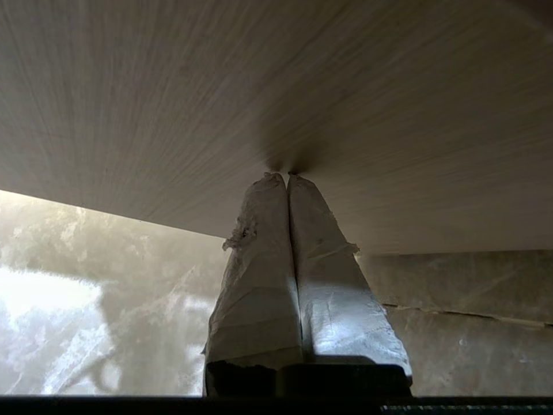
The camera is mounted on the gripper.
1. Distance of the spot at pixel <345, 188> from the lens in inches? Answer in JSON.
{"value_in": 5.7}
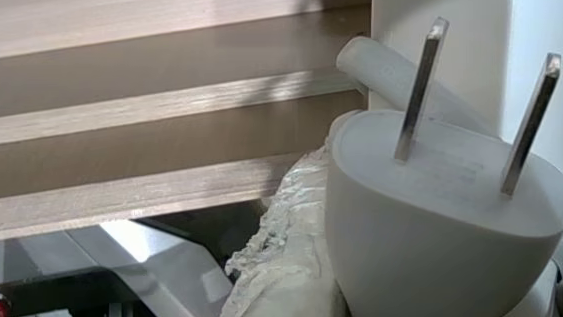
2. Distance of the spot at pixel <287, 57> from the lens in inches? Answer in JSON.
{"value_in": 18.4}
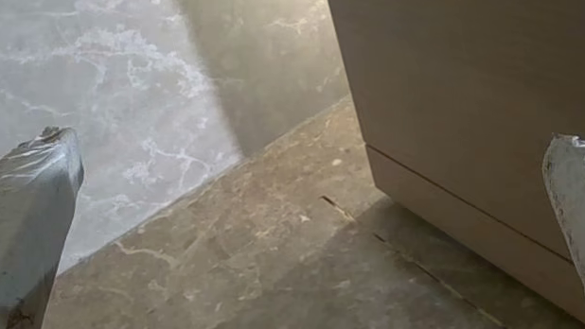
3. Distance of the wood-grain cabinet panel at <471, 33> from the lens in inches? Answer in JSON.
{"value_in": 16.5}
